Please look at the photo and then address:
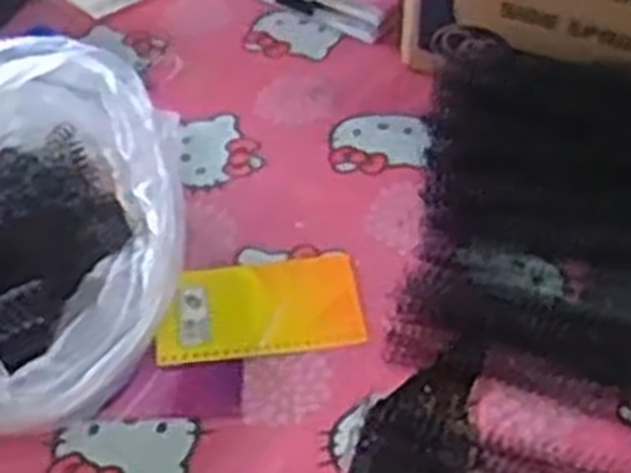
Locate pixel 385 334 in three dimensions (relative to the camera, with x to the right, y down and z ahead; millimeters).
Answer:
(44, 61, 738)

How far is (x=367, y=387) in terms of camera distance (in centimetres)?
71.1

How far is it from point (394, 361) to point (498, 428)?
7.7 cm

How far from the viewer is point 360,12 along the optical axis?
38.75 inches

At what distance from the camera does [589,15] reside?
826 millimetres

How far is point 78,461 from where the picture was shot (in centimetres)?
68.0

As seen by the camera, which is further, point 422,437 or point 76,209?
point 76,209

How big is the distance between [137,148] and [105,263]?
0.280ft

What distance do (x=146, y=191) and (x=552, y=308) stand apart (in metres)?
0.27

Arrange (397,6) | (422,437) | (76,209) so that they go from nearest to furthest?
(422,437) < (76,209) < (397,6)

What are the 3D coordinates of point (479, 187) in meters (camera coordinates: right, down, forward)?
(0.114, -0.034, 0.801)

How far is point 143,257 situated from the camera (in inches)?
28.75

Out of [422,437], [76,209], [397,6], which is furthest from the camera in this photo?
[397,6]

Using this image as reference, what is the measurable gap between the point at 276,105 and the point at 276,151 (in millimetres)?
62

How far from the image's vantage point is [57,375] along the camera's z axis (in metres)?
0.68

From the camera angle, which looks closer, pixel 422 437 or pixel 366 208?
pixel 422 437

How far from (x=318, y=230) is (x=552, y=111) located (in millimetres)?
188

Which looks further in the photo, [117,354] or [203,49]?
[203,49]

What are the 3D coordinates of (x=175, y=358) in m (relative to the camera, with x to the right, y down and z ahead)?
(-0.087, 0.075, 0.741)

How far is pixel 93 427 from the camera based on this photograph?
0.70 meters

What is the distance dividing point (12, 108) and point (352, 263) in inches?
10.80

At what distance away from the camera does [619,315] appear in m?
0.74

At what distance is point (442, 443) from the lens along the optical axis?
26.83 inches
